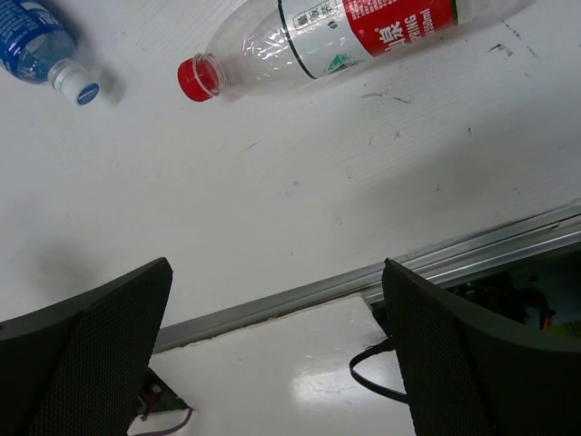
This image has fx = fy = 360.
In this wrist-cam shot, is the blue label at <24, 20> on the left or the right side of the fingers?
Left
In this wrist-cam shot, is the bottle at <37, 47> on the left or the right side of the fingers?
Left
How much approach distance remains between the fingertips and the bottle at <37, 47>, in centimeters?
About 22.0 centimeters
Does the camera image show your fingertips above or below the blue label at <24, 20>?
Below
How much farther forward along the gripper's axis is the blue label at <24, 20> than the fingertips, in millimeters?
About 229 millimeters
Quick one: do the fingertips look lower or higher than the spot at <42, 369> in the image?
Higher
